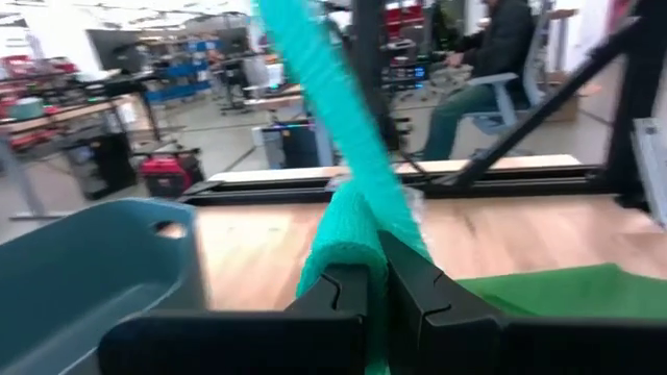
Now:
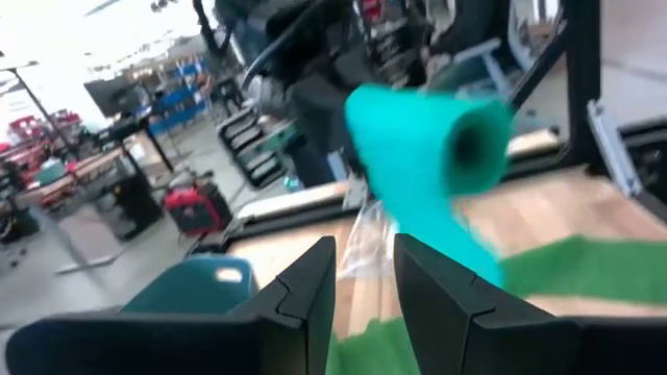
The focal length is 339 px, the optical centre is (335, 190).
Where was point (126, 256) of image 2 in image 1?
hidden
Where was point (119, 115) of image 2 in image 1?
[116, 71]
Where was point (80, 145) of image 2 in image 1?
[67, 90]
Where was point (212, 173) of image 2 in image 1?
[198, 150]
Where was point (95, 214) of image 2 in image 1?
[65, 164]
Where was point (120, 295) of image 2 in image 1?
hidden
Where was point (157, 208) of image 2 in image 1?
[133, 173]
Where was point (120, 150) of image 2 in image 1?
[107, 105]
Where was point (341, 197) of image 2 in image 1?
[326, 179]
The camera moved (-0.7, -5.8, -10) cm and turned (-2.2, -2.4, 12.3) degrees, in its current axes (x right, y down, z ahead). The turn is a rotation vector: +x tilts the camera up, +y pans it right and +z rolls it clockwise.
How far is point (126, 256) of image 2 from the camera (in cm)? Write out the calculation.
Same point in image 1: hidden, so can't triangulate
Depth ≈ 290.7 cm
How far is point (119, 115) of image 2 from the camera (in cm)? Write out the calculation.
Same point in image 1: (116, 71)
Lens distortion: small
With the camera's turn undone = (116, 71) rotated by (2.2, 2.4, -12.3) degrees = (112, 107)
Parallax in y = 107 - 115 = -8 px, too small to triangulate
Depth ≈ 366.0 cm
